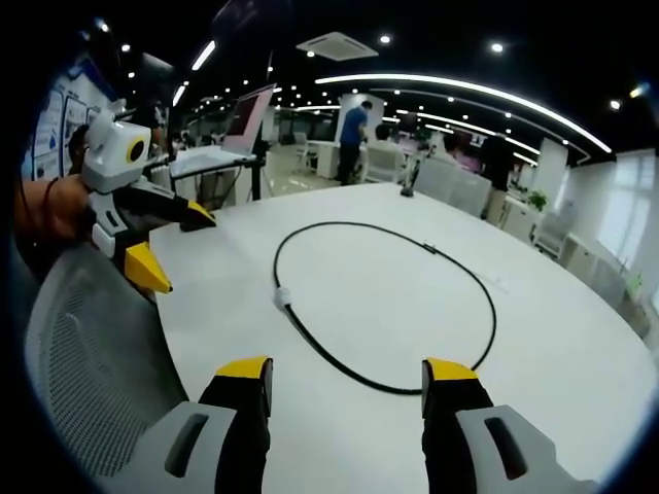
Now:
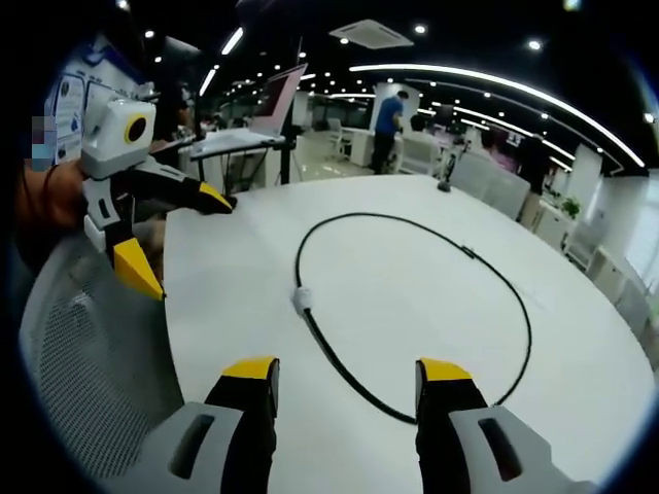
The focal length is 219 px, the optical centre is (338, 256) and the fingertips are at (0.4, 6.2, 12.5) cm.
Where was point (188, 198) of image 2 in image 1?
[178, 214]
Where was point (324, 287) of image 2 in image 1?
[304, 290]
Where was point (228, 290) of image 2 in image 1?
[216, 297]
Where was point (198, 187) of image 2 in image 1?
[186, 204]
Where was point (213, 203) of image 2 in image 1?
[200, 218]
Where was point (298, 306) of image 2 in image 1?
[279, 303]
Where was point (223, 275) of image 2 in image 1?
[211, 284]
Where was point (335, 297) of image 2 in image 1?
[314, 299]
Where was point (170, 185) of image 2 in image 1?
[162, 202]
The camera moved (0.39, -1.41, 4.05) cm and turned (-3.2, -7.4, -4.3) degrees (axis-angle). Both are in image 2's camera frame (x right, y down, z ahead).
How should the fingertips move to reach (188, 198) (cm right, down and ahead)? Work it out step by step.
In image 1: (178, 214)
Lens distortion: too large to triangulate
Estimated depth ≈ 19.3 cm
Right of the camera ≈ -16.5 cm
Down from the camera ≈ -6.5 cm
Offset = (right, down, depth) − fingertips = (-16.5, -6.5, 19.3) − (0.4, 6.2, 12.5) = (-16.9, -12.7, 6.8) cm
Would closing now pinch that exact spot? no
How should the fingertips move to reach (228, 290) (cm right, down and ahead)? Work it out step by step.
In image 1: (216, 297)
Lens distortion: too large to triangulate
Estimated depth ≈ 27.7 cm
Right of the camera ≈ -15.6 cm
Down from the camera ≈ 4.8 cm
Offset = (right, down, depth) − fingertips = (-15.6, 4.8, 27.7) − (0.4, 6.2, 12.5) = (-16.0, -1.4, 15.2) cm
Would closing now pinch that exact spot? no
